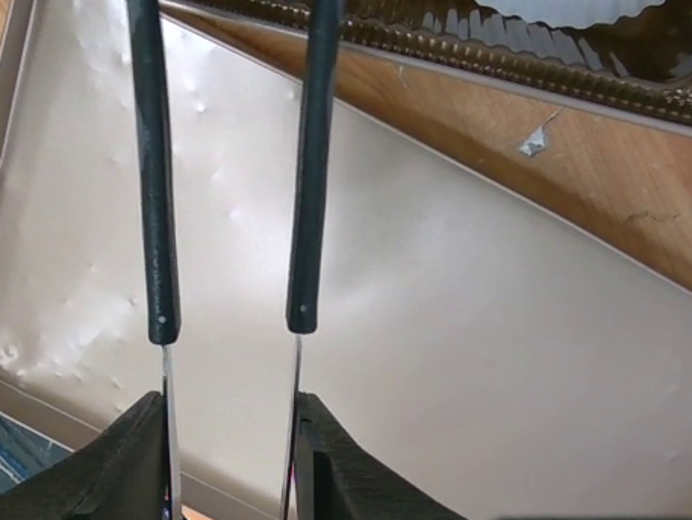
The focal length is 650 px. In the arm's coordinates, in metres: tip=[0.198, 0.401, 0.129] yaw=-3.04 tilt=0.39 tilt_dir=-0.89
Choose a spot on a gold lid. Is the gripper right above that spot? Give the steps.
Gold lid: at (470, 325)
Where the gripper would land: (305, 229)
Offset right in the picture ≈ 0.062 m
Offset up in the picture ≈ -0.032 m
Picture right, in the arm's axes = (cos(yaw), sin(yaw)) = (cos(-3.04), sin(-3.04)) = (-0.995, -0.101)
Picture up, in the arm's axes = (-sin(yaw), cos(yaw)) = (0.101, -0.995)
Move = offset right × picture right + offset up × picture up = 0.062 × (-0.995, -0.101) + (-0.032) × (0.101, -0.995) = (-0.065, 0.026) m
Target = tip + move = (0.198, 0.401) + (-0.065, 0.026) = (0.133, 0.427) m
Length of the move = √((-0.065)² + 0.026²) = 0.070 m
Lined up (within 0.02 m)? 0.070 ≥ 0.02, so no
